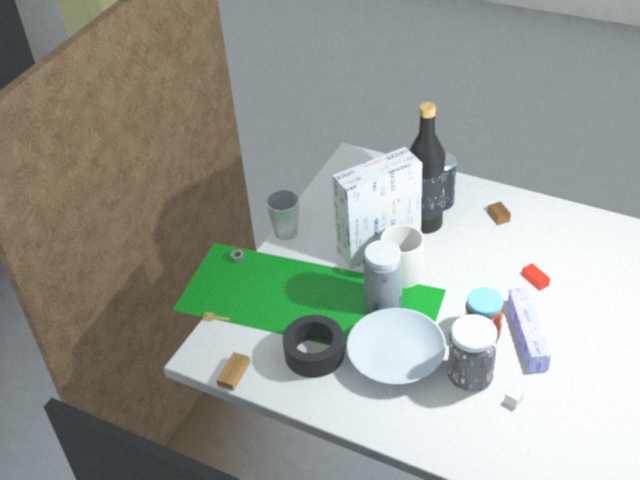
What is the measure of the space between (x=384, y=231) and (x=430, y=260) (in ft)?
0.445

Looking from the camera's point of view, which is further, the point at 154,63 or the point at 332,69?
the point at 332,69

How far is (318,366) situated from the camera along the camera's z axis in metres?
1.638

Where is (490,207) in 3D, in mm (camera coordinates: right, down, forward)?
(366, -70, 1938)

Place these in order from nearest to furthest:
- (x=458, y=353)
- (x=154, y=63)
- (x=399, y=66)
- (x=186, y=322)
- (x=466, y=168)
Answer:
1. (x=458, y=353)
2. (x=154, y=63)
3. (x=186, y=322)
4. (x=466, y=168)
5. (x=399, y=66)

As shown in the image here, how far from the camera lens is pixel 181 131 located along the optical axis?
6.913 feet

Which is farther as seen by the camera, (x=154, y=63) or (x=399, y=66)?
(x=399, y=66)

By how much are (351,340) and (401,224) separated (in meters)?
0.299

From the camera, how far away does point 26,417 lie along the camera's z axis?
2560 mm

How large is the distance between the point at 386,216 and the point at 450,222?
19.7 cm

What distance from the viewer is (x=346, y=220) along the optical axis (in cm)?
178.2

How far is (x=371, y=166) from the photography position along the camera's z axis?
1.773m

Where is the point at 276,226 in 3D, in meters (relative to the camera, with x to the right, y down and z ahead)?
(-0.092, -0.029, 1.911)

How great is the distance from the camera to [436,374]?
164.8 cm

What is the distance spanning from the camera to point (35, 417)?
8.392ft

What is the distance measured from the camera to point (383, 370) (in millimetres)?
1657

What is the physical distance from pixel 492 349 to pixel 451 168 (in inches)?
19.07

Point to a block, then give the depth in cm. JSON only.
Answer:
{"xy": [499, 213], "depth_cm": 192.2}
